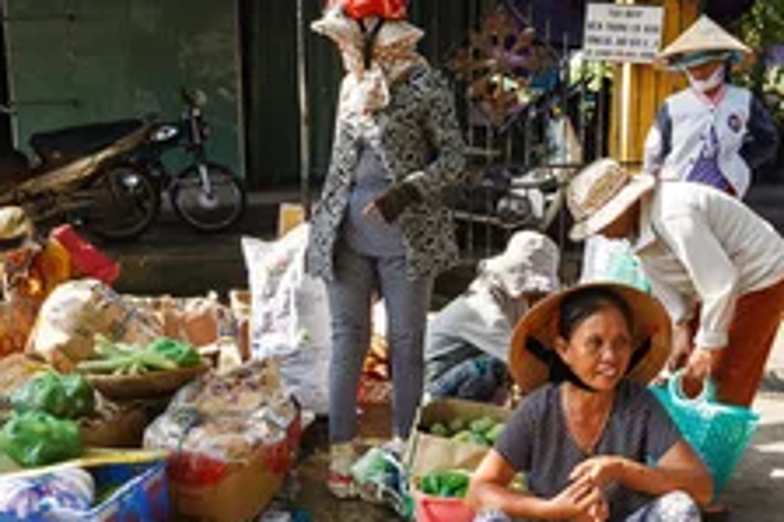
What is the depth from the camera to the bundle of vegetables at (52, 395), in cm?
482.4
